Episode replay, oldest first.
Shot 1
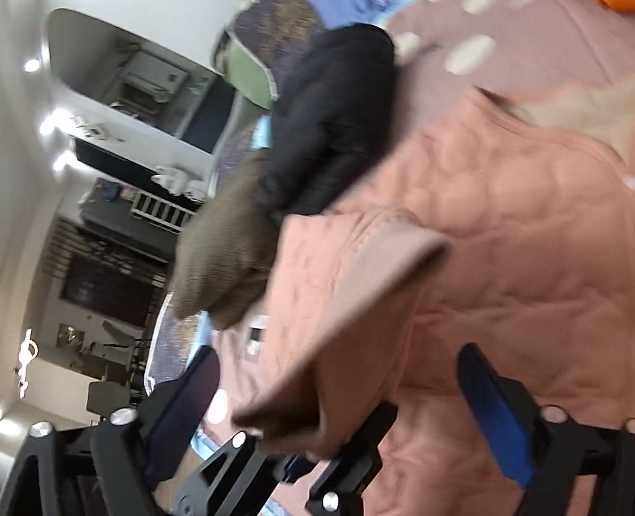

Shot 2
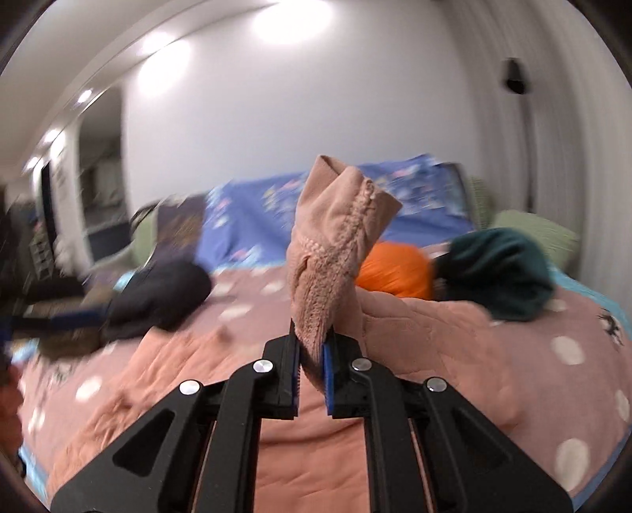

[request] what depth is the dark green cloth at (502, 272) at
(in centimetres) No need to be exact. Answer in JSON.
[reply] {"result_cm": 35}
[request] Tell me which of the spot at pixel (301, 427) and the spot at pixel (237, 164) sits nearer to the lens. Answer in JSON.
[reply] {"result": "spot at pixel (301, 427)"}
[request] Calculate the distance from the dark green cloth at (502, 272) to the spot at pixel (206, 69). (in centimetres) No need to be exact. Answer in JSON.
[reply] {"result_cm": 200}
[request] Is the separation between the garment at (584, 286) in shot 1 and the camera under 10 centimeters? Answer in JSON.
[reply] {"result": false}
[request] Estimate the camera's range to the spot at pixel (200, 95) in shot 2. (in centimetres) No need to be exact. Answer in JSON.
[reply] {"result_cm": 131}
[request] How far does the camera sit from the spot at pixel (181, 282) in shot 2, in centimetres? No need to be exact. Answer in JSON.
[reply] {"result_cm": 52}
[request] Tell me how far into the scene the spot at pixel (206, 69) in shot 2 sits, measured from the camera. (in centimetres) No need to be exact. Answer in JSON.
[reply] {"result_cm": 125}
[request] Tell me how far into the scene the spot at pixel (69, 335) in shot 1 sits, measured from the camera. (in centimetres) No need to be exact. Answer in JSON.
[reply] {"result_cm": 351}
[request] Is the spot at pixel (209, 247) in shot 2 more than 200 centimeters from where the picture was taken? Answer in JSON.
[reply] {"result": false}
